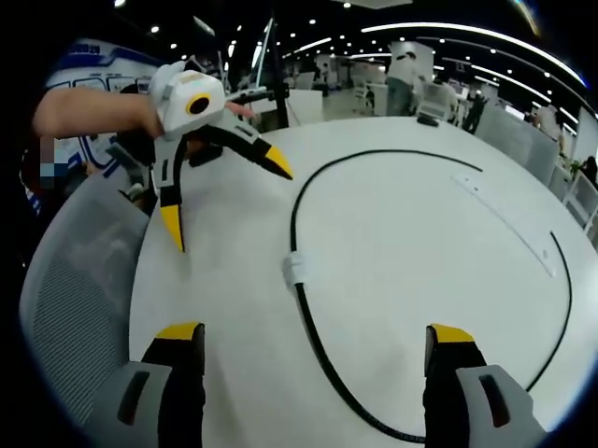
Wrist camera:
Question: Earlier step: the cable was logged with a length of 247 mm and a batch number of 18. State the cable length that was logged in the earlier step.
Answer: The logged cable length was 247 mm.

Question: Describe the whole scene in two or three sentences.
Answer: A black cable with a small white fitting on it lies curved across a white table in a large, busy office-like room. A person's arm at the left holds a white and grey gripper with yellow-tipped fingers, and two more yellow-tipped fingers show at the bottom edge. Mesh chairs, people and bright ceiling lights are visible in the background.

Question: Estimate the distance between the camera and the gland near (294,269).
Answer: 196 millimeters

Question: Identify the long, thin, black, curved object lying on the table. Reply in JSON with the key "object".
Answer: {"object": "black cable"}

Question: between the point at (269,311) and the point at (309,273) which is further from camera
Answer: the point at (309,273)

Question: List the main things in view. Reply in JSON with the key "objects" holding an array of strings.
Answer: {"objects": ["white table", "black cable", "small white fitting on the cable", "flat white strip", "hand-held gripper with yellow fingertips", "gripper fingers at the bottom edge", "person's arm", "mesh chairs", "people in the background", "ceiling lights"]}

